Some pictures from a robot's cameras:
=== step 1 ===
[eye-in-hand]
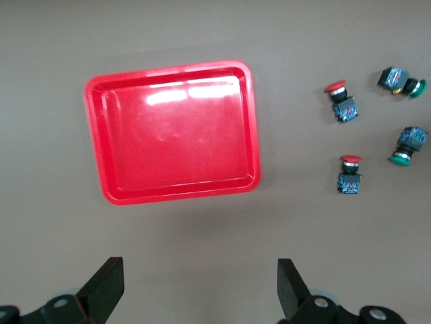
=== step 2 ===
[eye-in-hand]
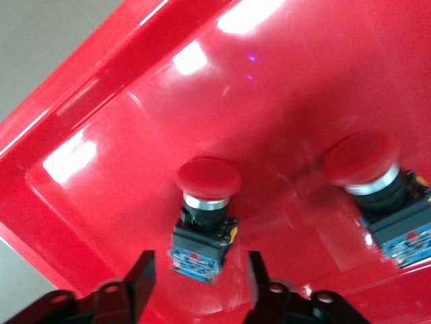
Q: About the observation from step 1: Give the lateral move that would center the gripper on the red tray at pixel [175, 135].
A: left 79 millimetres
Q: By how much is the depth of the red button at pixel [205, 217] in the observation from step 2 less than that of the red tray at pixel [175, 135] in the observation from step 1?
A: 396 millimetres
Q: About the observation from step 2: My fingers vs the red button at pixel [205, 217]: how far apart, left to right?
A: right 3 millimetres
